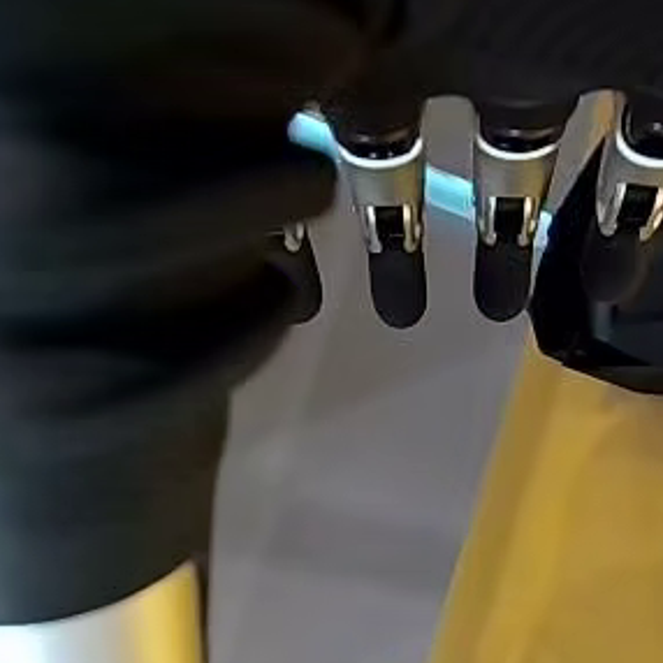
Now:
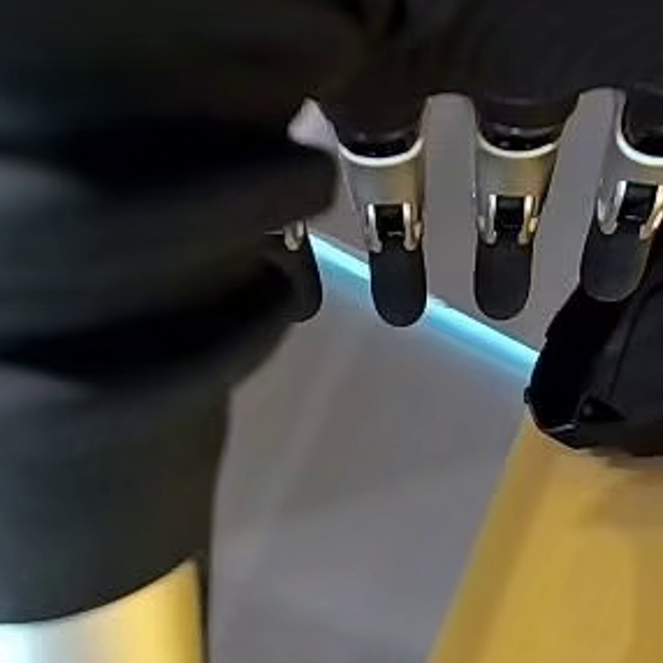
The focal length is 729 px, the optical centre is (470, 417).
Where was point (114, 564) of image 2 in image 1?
on the gripper
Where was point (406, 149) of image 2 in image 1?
on the gripper
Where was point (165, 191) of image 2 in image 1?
on the gripper
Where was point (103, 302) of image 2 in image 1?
on the gripper
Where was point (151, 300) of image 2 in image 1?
on the gripper
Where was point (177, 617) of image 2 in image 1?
on the gripper
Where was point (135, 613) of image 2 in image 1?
on the gripper
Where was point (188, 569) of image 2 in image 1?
on the gripper
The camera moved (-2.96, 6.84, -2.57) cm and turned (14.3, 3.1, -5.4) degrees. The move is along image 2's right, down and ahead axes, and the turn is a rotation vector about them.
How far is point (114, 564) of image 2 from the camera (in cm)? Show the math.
In image 1: it moves with the camera, so can't triangulate
Depth by eye ≈ 6.7 cm
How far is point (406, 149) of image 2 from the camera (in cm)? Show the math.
In image 1: it moves with the camera, so can't triangulate
Depth by eye ≈ 14.7 cm
